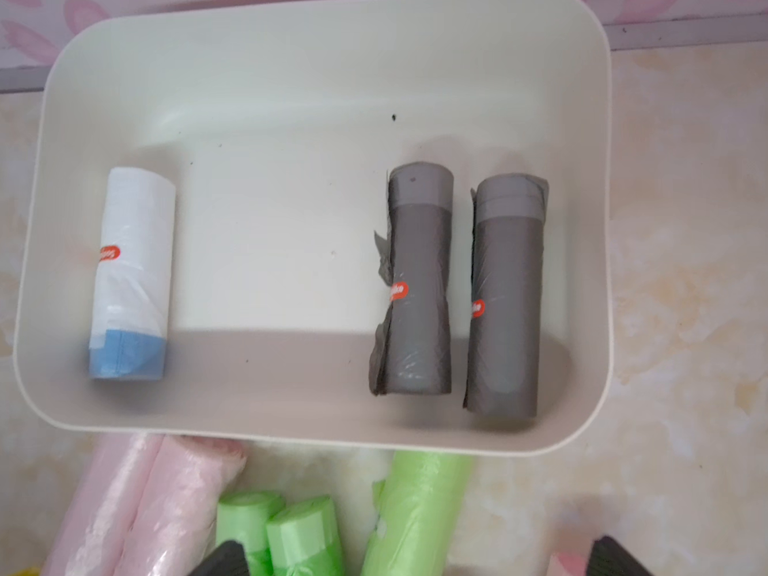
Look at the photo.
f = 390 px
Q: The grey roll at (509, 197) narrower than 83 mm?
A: yep
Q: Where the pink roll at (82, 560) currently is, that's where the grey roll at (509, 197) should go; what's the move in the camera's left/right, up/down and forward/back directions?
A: left: 287 mm, down: 226 mm and forward: 9 mm
